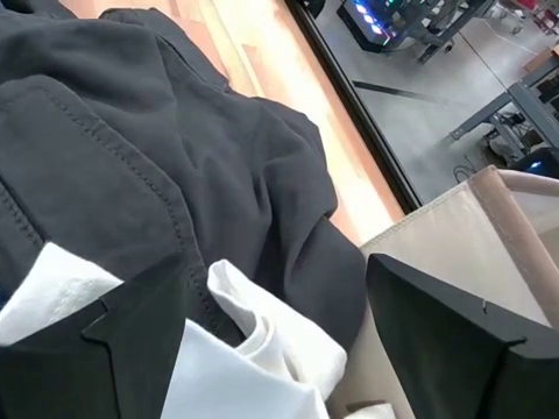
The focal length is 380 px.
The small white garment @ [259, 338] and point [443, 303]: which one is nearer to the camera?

Point [443, 303].

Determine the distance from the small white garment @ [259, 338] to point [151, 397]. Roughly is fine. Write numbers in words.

Six centimetres.

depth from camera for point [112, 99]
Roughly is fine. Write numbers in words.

Sixteen centimetres.

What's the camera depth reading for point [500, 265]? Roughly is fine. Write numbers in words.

Fourteen centimetres.

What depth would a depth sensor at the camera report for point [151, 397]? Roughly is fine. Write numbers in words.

Seven centimetres.

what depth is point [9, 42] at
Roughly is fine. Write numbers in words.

Fourteen centimetres.

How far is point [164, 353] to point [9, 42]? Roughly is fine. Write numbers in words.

Fourteen centimetres.

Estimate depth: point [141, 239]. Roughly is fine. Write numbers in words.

Fourteen centimetres.

